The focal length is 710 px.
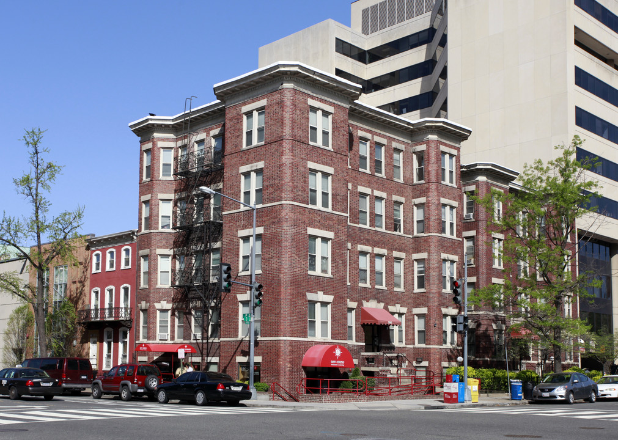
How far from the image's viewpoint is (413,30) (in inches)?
2965

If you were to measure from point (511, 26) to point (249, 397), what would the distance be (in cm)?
4590

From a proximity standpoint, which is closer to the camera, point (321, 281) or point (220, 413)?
point (220, 413)

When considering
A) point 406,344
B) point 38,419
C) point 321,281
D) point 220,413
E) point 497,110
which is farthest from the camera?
point 497,110

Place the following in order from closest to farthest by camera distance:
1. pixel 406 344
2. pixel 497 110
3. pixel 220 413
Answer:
pixel 220 413 < pixel 406 344 < pixel 497 110

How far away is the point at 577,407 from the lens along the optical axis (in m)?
32.3

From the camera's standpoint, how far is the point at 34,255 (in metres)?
51.7

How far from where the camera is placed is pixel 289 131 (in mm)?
37219

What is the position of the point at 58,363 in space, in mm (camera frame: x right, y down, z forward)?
(-13345, 7665, 37781)

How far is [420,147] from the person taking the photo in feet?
152

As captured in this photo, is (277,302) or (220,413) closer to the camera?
(220,413)

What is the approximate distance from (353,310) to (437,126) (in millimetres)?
13650

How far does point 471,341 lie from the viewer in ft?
157

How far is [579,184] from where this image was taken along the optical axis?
42844 millimetres

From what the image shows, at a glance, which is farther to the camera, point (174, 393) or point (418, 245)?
point (418, 245)

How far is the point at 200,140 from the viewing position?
44.8 m

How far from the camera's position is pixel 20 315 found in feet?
197

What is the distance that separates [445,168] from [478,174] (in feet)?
15.3

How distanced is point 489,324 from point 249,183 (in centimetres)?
2006

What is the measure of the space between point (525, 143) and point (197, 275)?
32715mm

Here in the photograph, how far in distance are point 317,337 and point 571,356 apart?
94.3 ft

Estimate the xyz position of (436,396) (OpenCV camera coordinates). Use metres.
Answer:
(6.83, 9.46, 37.94)

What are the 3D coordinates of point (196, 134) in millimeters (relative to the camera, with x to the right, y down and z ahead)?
(-7123, -5401, 44938)
